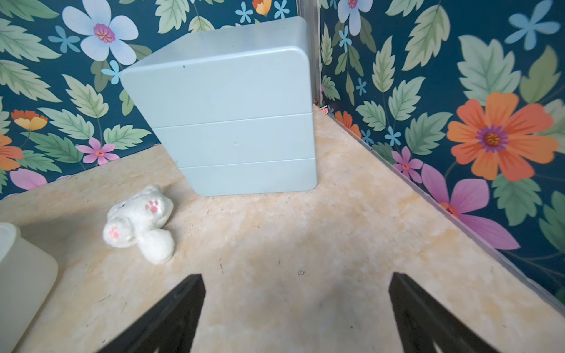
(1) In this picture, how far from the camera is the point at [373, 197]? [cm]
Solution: 24.9 centimeters.
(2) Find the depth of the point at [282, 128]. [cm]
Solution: 19.4 centimeters.
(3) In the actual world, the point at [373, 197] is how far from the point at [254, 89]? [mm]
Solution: 184 millimeters.
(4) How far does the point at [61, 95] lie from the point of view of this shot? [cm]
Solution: 31.9 centimeters.
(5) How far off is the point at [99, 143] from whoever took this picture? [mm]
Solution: 375 millimeters.
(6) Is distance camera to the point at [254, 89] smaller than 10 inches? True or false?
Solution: True.
